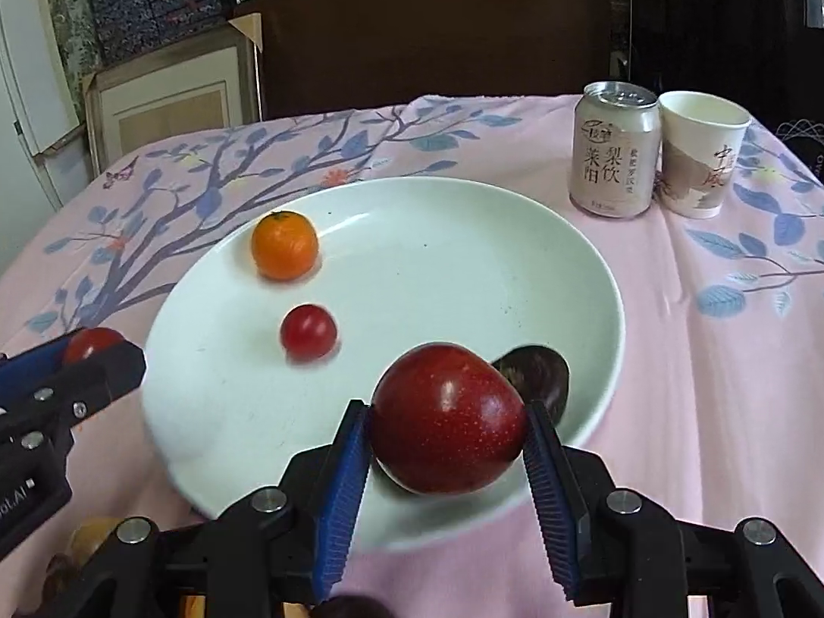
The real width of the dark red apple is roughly 0.039 m.
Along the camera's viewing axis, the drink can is 0.294 m out.
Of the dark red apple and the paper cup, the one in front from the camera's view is the dark red apple.
